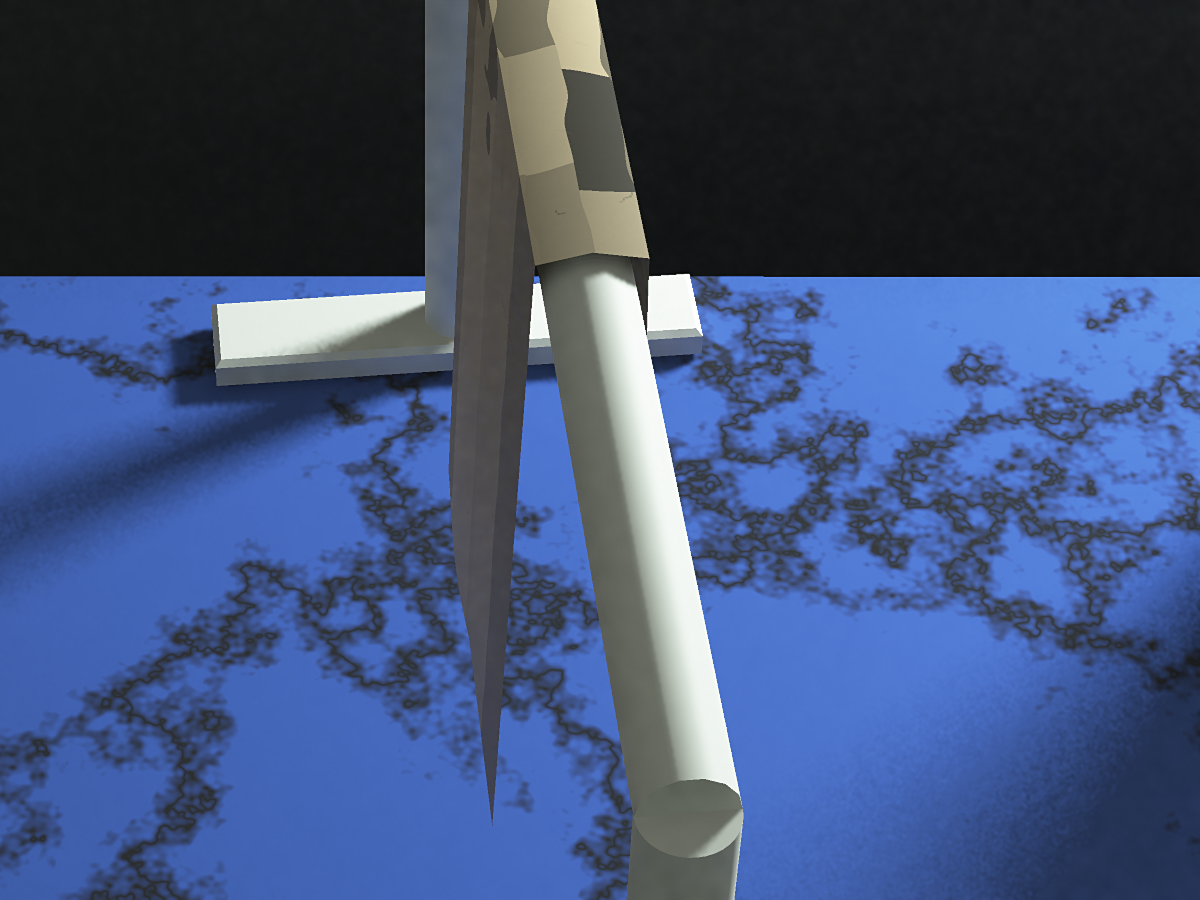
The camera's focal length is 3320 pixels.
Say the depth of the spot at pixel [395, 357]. 108.3 centimetres.
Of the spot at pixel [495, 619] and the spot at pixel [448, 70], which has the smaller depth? The spot at pixel [495, 619].
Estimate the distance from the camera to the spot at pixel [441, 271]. 106.7 centimetres.
